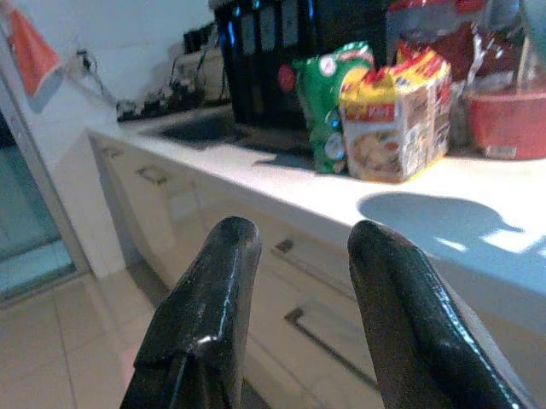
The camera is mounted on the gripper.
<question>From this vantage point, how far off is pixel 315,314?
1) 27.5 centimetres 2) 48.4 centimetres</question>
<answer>2)</answer>
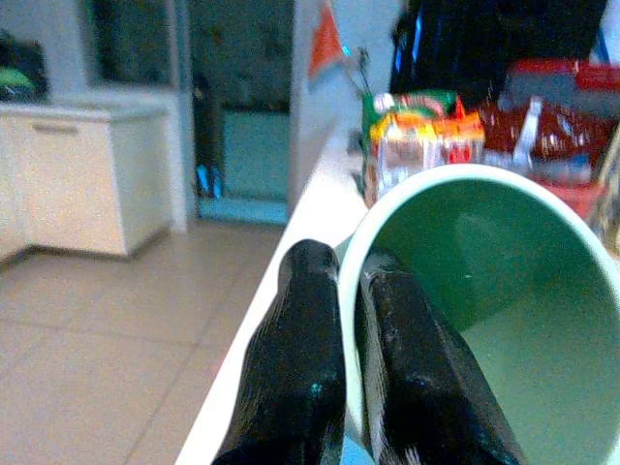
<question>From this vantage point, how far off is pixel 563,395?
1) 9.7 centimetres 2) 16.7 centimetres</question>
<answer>1)</answer>
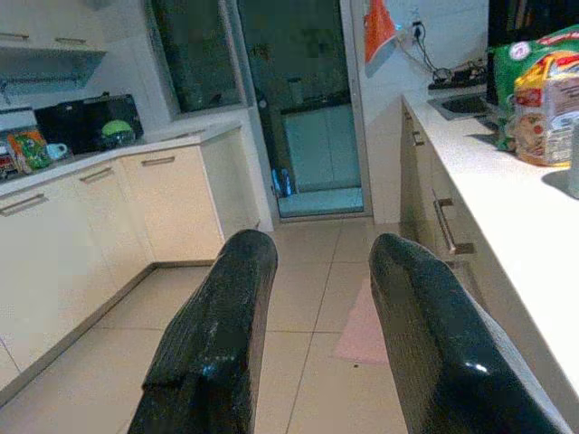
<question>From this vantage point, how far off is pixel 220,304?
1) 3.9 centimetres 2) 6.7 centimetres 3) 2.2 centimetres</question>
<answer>2)</answer>
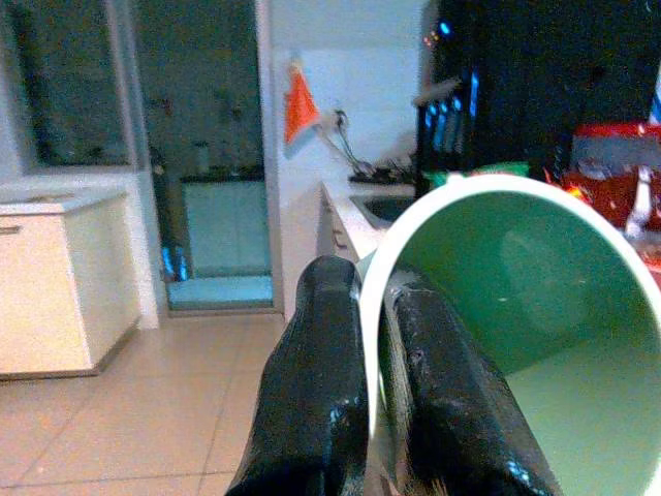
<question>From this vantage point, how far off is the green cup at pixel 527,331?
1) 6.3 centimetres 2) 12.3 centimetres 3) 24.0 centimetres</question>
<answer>2)</answer>
